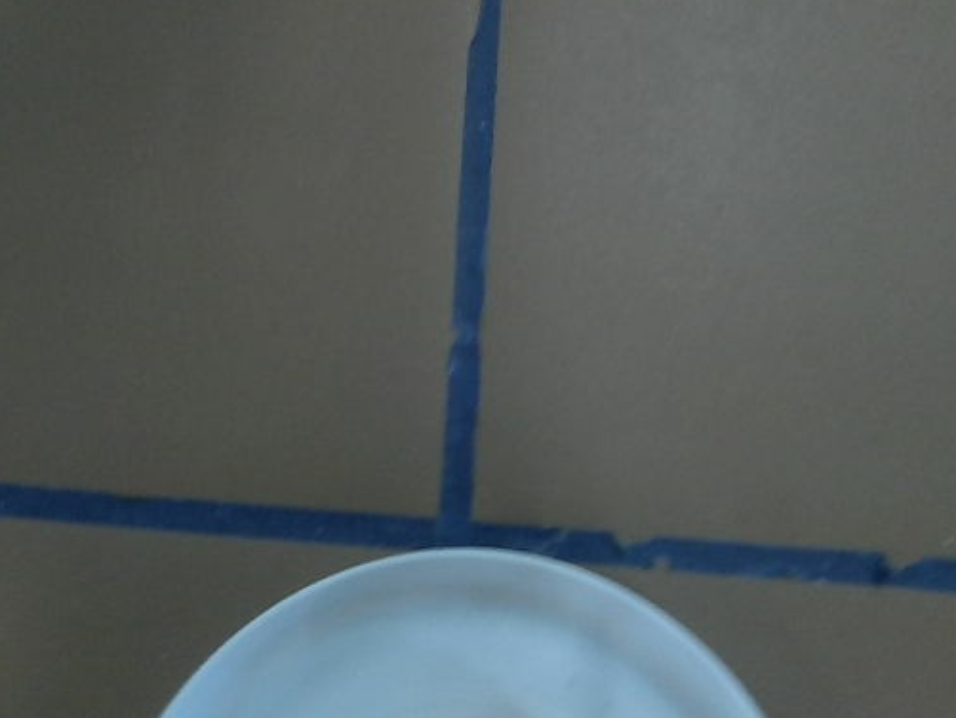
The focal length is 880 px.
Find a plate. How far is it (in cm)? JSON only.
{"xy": [404, 658], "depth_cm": 24.7}
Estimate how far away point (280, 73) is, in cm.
29.1
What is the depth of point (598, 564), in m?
0.26
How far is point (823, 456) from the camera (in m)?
0.27
